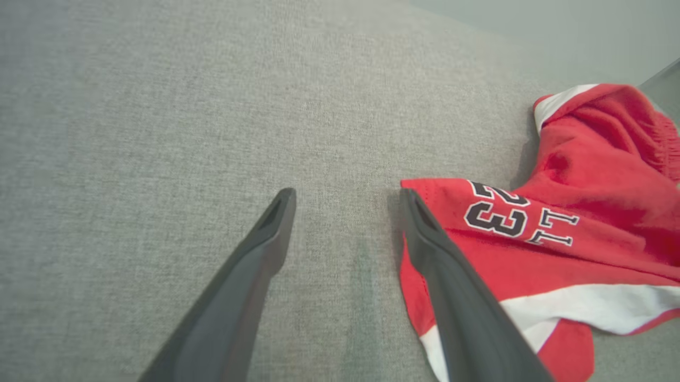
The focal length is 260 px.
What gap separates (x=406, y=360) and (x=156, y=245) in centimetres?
13.3

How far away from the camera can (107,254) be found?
112 mm

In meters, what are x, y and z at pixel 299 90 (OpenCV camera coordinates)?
(-0.028, -0.064, 0.182)

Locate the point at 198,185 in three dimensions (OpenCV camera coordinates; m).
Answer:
(-0.074, 0.002, 0.135)

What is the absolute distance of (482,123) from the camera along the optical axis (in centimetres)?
21.9

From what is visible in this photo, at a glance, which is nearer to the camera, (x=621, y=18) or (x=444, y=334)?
(x=444, y=334)

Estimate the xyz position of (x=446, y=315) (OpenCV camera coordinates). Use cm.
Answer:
(2.8, 3.5, 6.6)

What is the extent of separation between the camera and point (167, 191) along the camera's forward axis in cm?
12.9

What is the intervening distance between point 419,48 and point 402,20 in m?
0.052

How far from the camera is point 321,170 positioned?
0.157 metres

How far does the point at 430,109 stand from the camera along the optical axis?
0.209 metres

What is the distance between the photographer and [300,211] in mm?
143

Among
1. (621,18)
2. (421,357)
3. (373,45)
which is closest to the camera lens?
(421,357)

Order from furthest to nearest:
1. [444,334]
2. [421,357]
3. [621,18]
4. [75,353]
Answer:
[621,18], [421,357], [75,353], [444,334]

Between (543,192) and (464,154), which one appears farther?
(464,154)

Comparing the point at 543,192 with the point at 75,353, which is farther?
the point at 543,192

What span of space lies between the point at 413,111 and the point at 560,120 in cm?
12.5

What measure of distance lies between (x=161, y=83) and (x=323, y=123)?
10.4 centimetres

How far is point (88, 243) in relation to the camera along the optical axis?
0.365 ft

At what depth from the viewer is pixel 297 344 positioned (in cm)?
11.7

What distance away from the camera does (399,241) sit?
150 millimetres

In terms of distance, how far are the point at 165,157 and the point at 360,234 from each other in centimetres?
11.4

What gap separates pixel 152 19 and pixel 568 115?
33.7 cm
